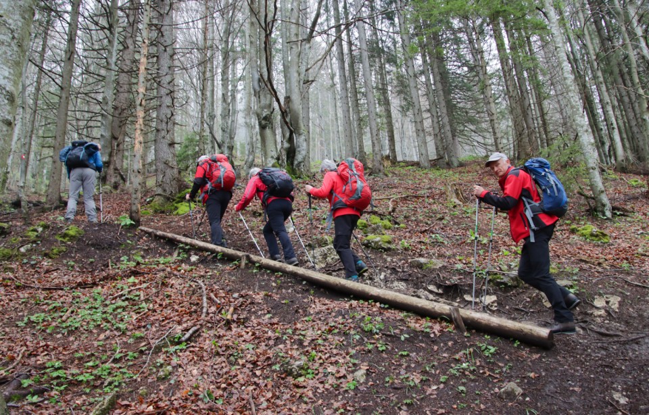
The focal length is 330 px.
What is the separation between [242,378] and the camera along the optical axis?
3.36 m

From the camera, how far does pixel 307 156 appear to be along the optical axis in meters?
13.6

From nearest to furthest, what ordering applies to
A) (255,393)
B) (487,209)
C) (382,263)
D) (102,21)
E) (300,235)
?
(255,393) → (382,263) → (300,235) → (487,209) → (102,21)

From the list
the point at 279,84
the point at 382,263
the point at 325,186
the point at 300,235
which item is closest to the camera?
the point at 325,186

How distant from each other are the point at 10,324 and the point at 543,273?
6471mm

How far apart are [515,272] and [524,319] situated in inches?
42.8

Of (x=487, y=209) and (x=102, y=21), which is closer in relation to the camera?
(x=487, y=209)

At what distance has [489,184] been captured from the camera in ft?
46.8

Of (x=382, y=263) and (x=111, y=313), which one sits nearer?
(x=111, y=313)

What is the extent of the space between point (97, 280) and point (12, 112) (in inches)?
146

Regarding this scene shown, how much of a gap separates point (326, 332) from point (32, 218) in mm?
8952

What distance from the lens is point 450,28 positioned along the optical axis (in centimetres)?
1425

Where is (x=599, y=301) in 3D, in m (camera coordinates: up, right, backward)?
(-1.34, 3.92, -4.74)

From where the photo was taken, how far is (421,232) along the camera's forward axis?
336 inches

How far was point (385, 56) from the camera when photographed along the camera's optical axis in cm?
2275

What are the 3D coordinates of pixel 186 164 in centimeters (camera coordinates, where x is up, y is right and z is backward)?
(255, -822, -1980)

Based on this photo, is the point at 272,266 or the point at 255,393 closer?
the point at 255,393

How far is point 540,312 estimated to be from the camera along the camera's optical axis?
15.5 ft

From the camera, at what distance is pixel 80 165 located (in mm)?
7848

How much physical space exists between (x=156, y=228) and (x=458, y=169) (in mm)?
16363

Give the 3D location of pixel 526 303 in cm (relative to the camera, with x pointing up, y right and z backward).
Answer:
(-145, 304, -500)

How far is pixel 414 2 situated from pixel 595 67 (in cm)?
895

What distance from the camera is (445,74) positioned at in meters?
22.1
